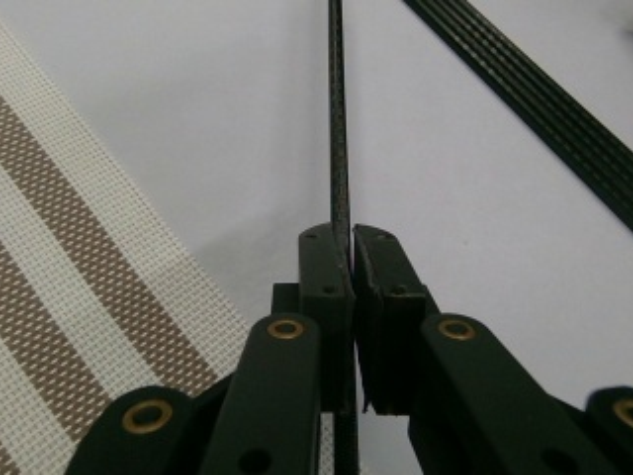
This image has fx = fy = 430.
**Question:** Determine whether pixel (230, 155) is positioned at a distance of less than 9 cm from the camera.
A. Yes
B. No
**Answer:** B.

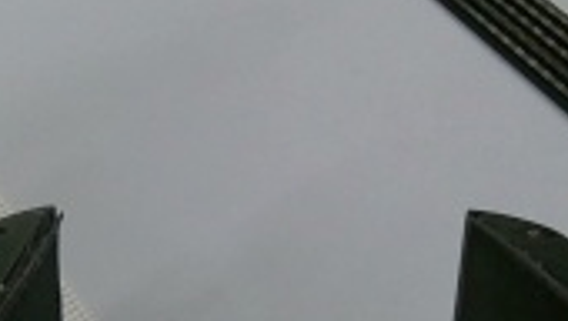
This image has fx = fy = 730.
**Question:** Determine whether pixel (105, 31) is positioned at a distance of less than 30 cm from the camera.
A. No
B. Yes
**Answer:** B.

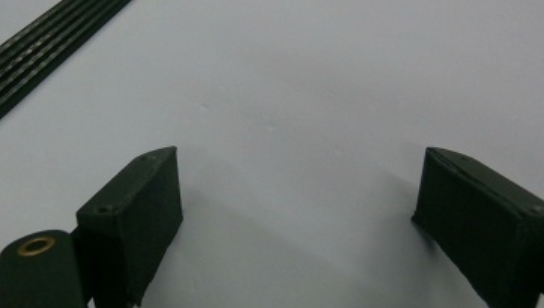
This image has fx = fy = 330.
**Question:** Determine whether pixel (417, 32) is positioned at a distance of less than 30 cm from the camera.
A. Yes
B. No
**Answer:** A.

